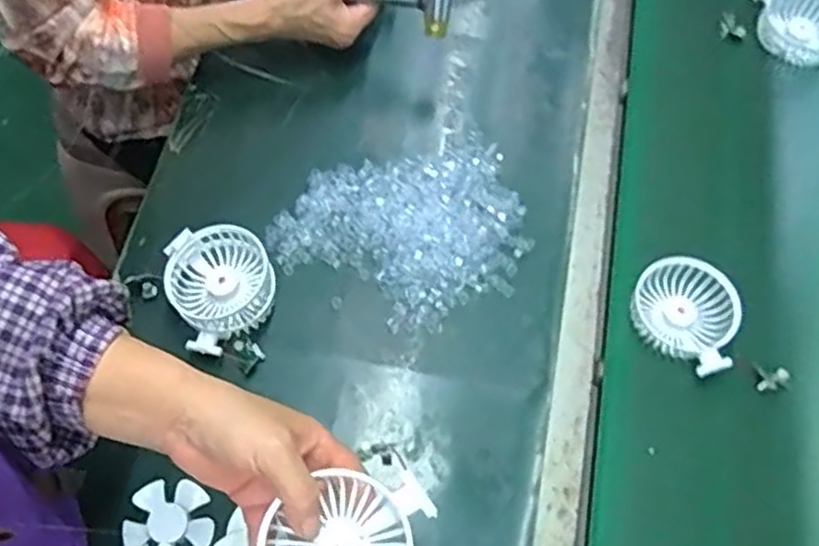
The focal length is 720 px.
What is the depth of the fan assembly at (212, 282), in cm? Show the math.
Opposite edges: (219, 224), (219, 356)
True span: about 11.6 cm
Apparent span = 356 - 224 = 132 px
Depth = focal length * true span / apparent span = 720 * 11.6 / 132 = 63.3 cm
